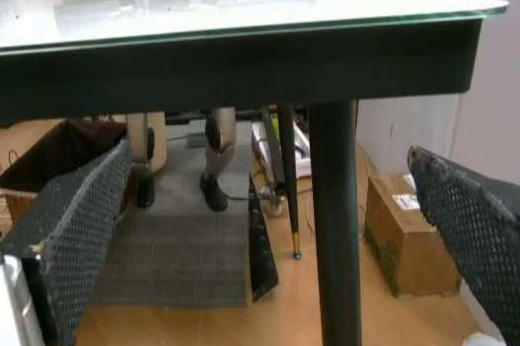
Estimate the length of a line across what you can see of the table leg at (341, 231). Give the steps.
True size ≈ 4.5 cm
Edge pixels: (316, 233), (358, 231)
Apparent size = sqrt((358 - 316)^2 + (233 - 231)^2) = 42 px
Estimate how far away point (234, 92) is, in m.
0.229
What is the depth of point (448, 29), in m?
0.210
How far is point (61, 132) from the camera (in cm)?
132.0
